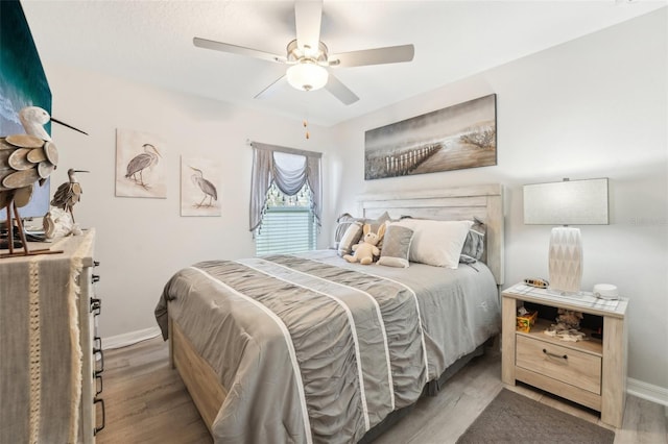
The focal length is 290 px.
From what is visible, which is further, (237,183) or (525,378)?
(237,183)

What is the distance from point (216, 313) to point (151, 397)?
1.08m

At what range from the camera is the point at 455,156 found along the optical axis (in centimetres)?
294

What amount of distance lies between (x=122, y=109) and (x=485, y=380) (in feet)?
12.9

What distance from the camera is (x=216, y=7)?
1853 millimetres

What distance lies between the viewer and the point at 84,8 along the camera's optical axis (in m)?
1.87

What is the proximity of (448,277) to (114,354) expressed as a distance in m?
2.93

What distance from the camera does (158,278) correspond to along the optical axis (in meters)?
2.98

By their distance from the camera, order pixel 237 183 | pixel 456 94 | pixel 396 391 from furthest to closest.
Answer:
pixel 237 183, pixel 456 94, pixel 396 391

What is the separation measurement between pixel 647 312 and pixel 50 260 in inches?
122

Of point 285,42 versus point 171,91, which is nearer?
point 285,42

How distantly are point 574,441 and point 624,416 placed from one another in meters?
0.50

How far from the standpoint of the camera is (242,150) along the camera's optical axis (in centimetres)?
353

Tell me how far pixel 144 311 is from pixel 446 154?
3.50 metres

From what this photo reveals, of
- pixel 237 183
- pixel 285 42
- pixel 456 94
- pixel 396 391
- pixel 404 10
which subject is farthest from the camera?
pixel 237 183

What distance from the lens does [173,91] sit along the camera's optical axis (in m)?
3.04

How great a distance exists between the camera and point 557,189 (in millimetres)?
1940

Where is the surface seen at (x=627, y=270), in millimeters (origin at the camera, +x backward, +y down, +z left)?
(-1990, 337, -2037)

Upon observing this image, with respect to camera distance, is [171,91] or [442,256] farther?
[171,91]

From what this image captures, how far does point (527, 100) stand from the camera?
8.11 feet

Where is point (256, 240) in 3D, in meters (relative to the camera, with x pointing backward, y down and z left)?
(-3.69, 0.24, 1.00)

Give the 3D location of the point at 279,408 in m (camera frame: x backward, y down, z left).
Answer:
(-1.11, 0.72, 0.21)

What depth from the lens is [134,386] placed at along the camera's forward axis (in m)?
2.07
